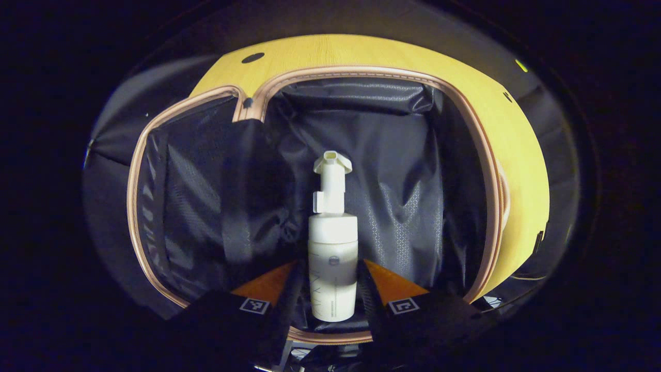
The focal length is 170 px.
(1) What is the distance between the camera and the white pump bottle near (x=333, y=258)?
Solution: 0.109 m
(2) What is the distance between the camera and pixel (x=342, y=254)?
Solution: 0.110 m
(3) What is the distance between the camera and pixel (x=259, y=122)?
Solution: 0.145 m
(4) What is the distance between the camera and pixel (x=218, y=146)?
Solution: 0.154 m
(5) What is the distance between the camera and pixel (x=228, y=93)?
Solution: 0.145 m
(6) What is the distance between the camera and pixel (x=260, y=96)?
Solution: 0.142 m
